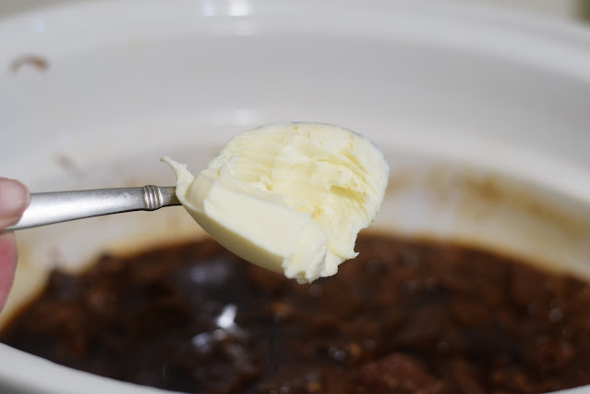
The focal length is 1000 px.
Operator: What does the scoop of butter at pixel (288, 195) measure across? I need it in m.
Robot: Approximately 0.051 metres
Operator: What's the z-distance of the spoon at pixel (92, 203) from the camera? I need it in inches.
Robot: Approximately 12.0 inches
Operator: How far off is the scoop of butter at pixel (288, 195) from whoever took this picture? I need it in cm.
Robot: Approximately 32.4 centimetres
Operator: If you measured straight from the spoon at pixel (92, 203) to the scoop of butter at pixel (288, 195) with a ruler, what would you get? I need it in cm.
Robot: Approximately 6.3 centimetres
